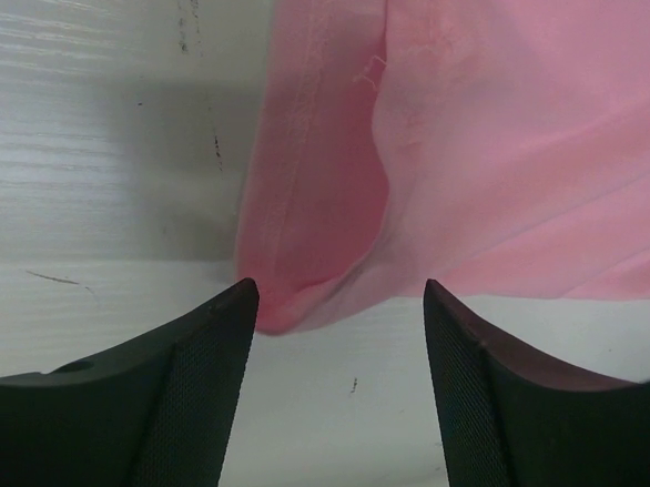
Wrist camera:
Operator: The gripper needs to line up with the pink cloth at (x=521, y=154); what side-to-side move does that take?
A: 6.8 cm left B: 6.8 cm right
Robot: B
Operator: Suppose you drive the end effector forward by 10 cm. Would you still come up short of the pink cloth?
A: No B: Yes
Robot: A
